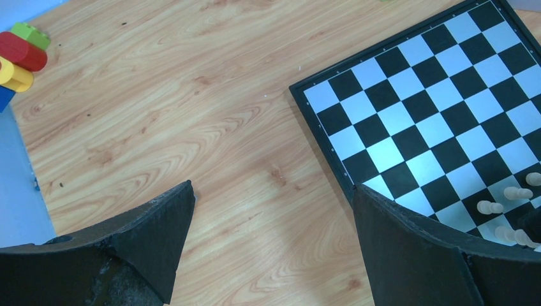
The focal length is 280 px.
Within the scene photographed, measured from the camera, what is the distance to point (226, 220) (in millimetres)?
377

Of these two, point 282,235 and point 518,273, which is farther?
point 282,235

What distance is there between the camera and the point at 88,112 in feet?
1.375

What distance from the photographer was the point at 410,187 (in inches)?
13.50

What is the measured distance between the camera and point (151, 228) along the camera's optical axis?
0.315 feet

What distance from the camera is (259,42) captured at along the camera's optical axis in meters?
0.414

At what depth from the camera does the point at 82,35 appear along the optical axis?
0.441m

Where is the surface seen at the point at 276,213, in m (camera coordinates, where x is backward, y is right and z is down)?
(-0.373, 0.001, 0.078)

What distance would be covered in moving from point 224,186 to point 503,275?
1.156 feet

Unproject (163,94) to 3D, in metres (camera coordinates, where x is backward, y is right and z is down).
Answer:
(-0.414, -0.168, -0.093)

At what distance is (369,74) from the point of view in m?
0.370

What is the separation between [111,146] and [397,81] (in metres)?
0.416

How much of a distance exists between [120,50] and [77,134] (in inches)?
5.79

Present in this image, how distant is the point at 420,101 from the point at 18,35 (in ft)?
1.940

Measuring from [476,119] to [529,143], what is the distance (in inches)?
2.61

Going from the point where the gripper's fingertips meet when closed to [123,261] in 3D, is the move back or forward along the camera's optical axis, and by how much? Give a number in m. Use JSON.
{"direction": "back", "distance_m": 0.071}

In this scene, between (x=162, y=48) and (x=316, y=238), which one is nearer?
(x=316, y=238)

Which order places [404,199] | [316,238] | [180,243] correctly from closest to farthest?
[180,243] → [404,199] → [316,238]

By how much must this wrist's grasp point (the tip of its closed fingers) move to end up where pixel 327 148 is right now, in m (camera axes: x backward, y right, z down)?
(-0.210, 0.069, -0.026)

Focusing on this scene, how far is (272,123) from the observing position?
39.2 centimetres

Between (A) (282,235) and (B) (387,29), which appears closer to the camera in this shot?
(A) (282,235)

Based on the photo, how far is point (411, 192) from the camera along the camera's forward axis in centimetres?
34.2

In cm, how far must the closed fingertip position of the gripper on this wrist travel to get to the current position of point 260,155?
23.9

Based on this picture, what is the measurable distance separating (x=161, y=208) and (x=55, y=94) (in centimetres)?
45.8

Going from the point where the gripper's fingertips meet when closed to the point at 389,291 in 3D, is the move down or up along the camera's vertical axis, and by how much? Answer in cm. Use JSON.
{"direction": "down", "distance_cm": 3.3}

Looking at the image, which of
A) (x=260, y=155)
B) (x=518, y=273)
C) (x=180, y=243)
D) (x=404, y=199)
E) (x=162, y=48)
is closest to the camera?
(x=518, y=273)

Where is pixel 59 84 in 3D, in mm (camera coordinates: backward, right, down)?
(-431, -342, -113)
